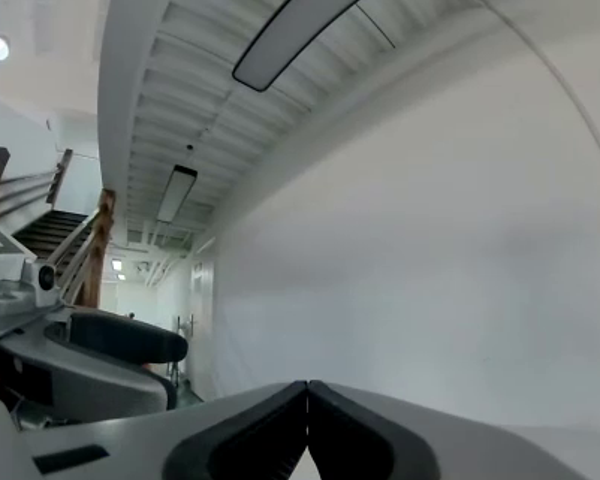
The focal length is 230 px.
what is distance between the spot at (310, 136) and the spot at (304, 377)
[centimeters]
135.0 centimeters
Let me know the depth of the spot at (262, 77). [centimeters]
89.3 centimeters
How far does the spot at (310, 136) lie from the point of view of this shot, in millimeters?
1350 millimeters
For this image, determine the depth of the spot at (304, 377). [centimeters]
99.5 centimeters
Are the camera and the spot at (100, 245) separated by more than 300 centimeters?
nope
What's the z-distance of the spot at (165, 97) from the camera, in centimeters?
125.0 centimeters
